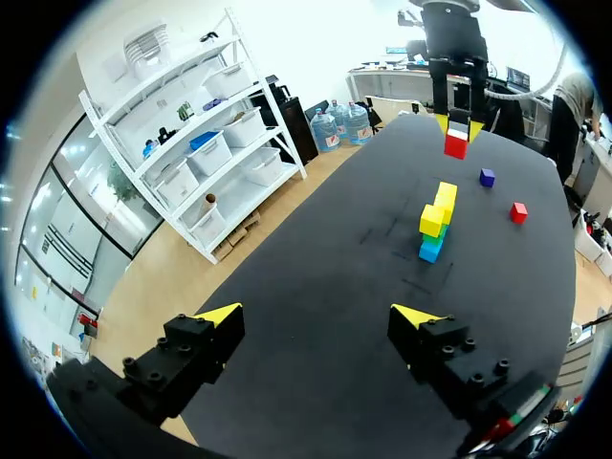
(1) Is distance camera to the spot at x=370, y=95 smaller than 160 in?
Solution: yep
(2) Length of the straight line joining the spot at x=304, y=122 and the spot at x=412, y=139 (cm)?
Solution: 143.7 cm
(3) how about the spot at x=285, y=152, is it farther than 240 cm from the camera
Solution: nope
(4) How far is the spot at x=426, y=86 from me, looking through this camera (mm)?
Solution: 1710 mm
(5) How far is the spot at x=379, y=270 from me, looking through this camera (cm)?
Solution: 31.1 cm
